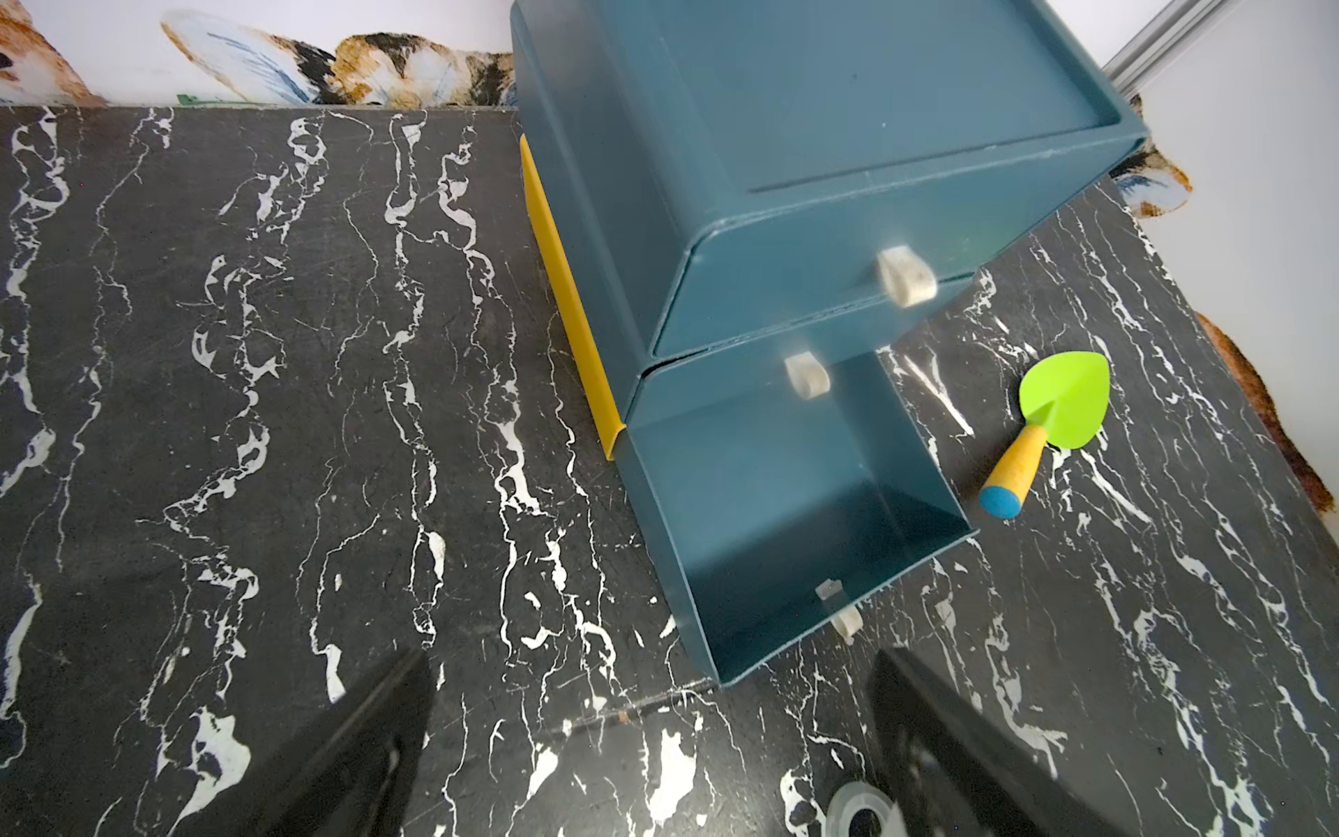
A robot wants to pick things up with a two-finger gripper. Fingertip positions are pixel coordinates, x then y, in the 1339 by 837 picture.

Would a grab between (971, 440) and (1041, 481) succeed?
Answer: Yes

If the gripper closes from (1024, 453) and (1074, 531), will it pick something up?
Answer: No

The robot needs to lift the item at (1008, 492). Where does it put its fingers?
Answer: [[979, 430], [1031, 508]]

